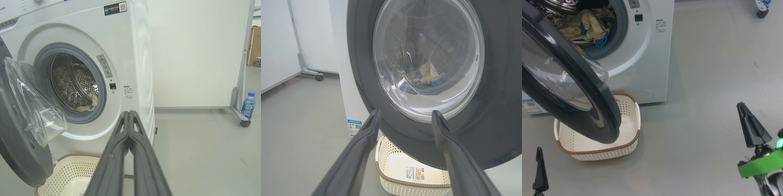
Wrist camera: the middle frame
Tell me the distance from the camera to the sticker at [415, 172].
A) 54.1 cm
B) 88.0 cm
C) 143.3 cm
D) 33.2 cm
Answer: A)
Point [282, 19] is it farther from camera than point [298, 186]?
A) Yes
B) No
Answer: A)
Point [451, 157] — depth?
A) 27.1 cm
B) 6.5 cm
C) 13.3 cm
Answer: B)
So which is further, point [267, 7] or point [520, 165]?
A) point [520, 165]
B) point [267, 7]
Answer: B)
